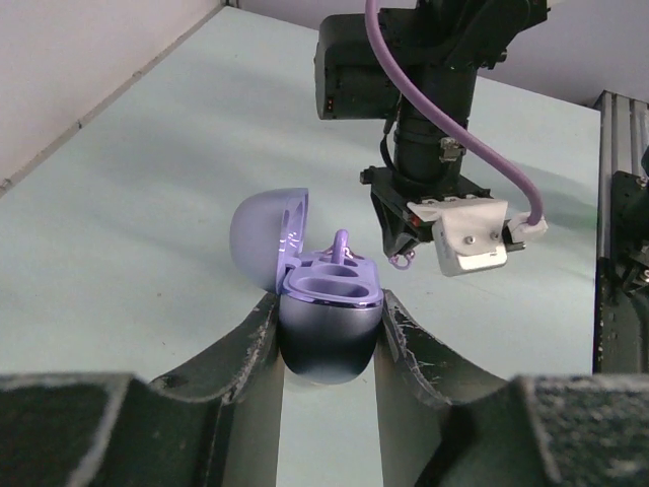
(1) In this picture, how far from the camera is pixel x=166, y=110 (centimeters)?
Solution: 65.0 cm.
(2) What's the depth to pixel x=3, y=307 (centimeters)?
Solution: 45.4 cm.
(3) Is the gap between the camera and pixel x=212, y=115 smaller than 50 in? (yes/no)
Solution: Yes.
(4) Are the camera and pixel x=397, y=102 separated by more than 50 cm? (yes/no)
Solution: No.
